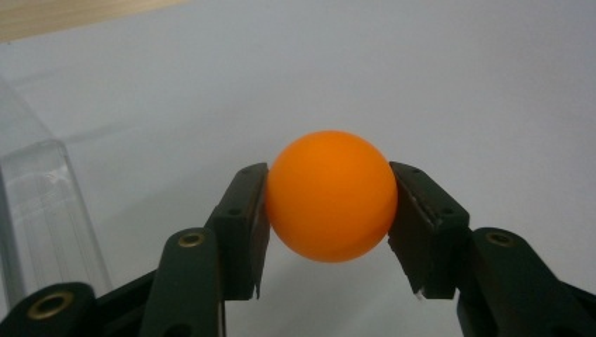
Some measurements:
Could you work out the distance between the orange ping-pong ball @ (331, 194) and the spot at pixel (249, 87), in meters?
Answer: 0.172
does the orange ping-pong ball @ (331, 194) exceed 0.11 m in distance from the camera
(yes/no)
Answer: No.
Tell me how far it is between the spot at pixel (23, 253) and the spot at pixel (492, 257). [meters]
Answer: 0.198
What's the depth of the spot at pixel (117, 145) in this frame, in meters?
Answer: 0.188
From this vantage point, how far off is the spot at pixel (23, 253), in meters?
Answer: 0.150
At what distance from the camera does the spot at pixel (492, 257) appear, in meters?
Answer: 0.060
I'd like the distance from the camera to the spot at pixel (249, 87). [meters]
Answer: 0.226
